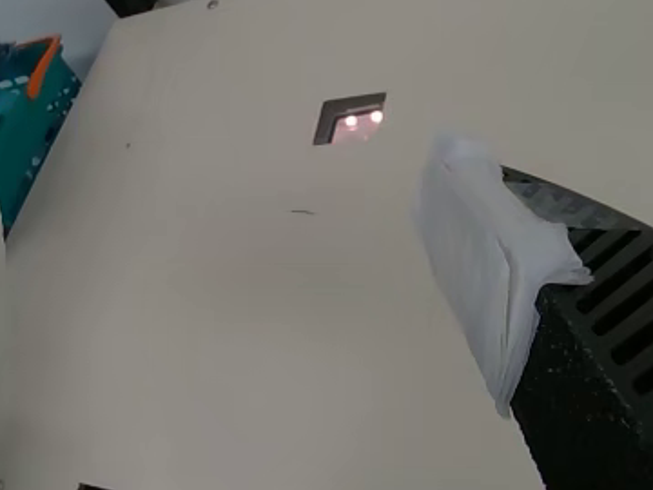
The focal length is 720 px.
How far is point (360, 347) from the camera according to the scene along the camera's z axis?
515 mm

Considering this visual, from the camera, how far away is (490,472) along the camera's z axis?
43.9cm

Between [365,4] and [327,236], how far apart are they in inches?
10.54

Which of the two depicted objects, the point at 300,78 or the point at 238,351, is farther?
the point at 300,78

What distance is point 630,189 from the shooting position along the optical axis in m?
0.494

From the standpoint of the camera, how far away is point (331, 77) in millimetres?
669

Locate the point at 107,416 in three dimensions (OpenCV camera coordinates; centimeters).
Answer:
(-17.8, 13.9, 57.4)

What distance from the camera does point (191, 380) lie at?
559 millimetres

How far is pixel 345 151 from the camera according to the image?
61.5cm

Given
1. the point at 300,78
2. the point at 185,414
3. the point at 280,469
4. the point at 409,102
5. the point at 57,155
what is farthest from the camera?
the point at 57,155

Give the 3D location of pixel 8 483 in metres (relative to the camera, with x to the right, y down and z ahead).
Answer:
(-0.265, 0.199, 0.581)

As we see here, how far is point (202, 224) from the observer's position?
64.0 centimetres

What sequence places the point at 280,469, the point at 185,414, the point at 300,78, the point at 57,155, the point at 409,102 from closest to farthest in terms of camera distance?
the point at 280,469
the point at 185,414
the point at 409,102
the point at 300,78
the point at 57,155

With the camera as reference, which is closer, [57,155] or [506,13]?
[506,13]

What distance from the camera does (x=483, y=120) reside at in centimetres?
57.2

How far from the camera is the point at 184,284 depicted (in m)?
0.613

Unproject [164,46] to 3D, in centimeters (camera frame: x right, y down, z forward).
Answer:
(-19.2, -23.5, 81.4)

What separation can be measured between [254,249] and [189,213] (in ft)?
0.306

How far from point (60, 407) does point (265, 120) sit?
318 millimetres

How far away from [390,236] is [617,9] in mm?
255

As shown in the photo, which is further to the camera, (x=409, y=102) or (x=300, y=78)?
(x=300, y=78)

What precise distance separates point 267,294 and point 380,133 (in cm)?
16.8

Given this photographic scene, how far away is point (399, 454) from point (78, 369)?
0.301m
